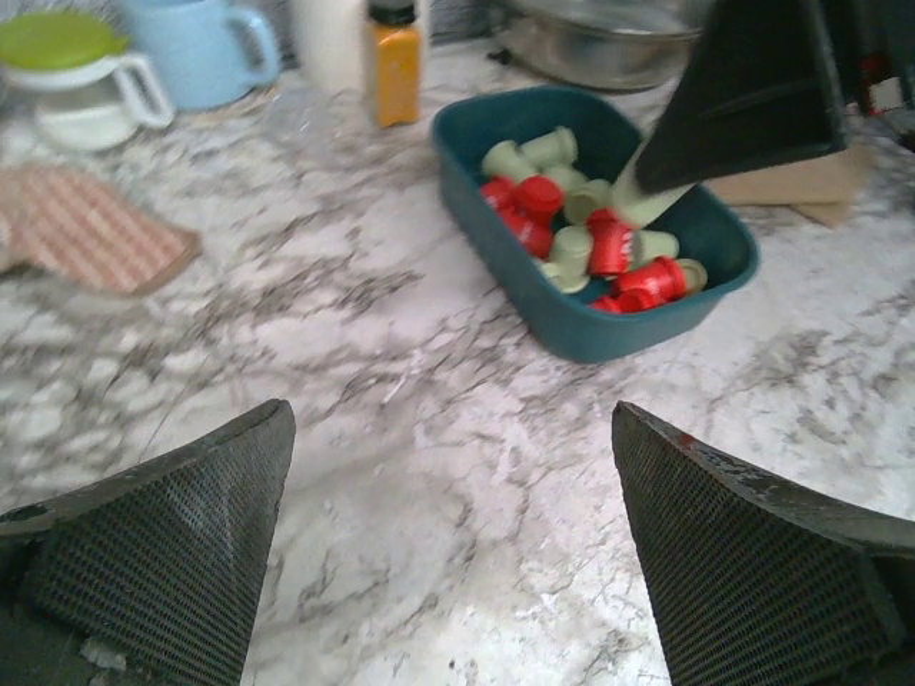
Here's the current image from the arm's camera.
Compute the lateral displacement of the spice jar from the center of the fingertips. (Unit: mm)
For the spice jar: 45 millimetres to the left.
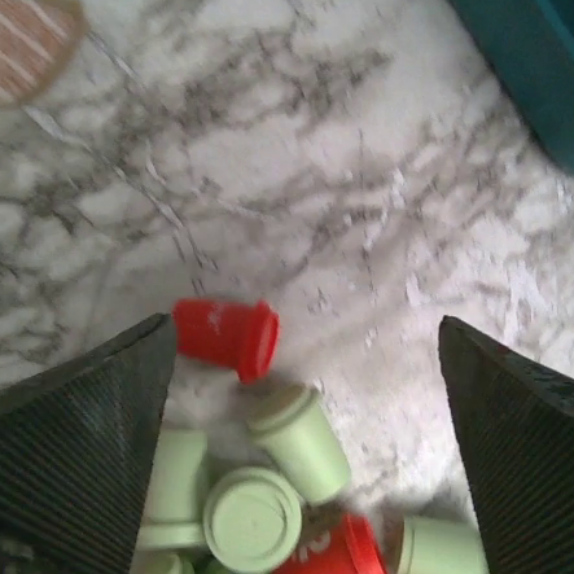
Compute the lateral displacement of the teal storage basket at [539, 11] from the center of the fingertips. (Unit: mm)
For the teal storage basket: 106 millimetres to the right.
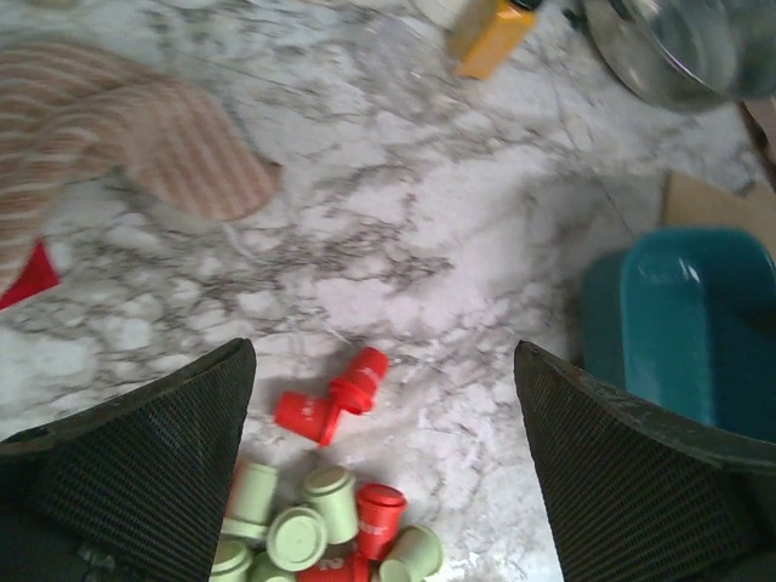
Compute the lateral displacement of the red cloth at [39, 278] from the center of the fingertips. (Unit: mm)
For the red cloth at [39, 278]: 218 millimetres to the left.
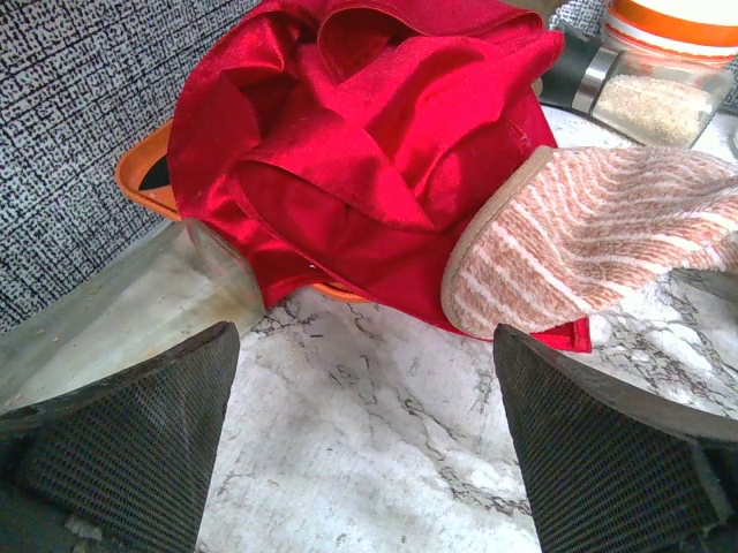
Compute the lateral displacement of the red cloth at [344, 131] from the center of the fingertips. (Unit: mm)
For the red cloth: 6 millimetres to the left.
